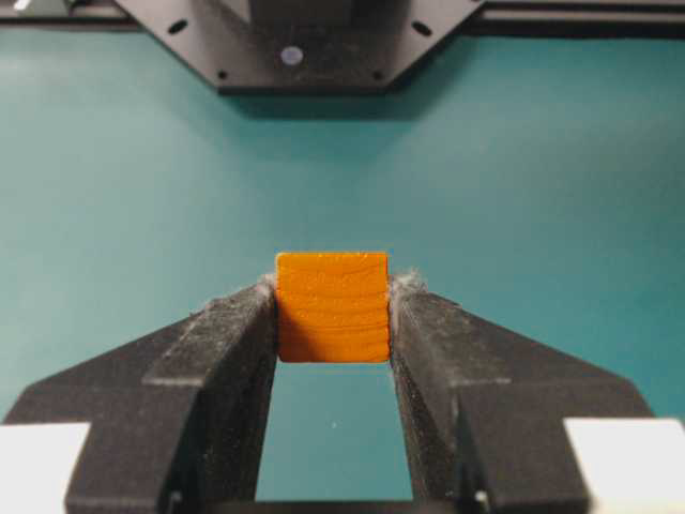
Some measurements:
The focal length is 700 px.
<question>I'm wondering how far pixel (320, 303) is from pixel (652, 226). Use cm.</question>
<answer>23.0 centimeters</answer>
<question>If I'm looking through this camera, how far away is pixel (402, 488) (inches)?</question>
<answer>11.0 inches</answer>
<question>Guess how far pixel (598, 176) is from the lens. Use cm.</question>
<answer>33.7 centimeters</answer>
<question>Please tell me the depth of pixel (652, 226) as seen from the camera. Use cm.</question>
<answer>32.9 centimeters</answer>
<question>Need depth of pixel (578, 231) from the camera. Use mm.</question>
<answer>326 millimeters</answer>
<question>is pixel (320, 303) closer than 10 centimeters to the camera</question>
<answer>No</answer>
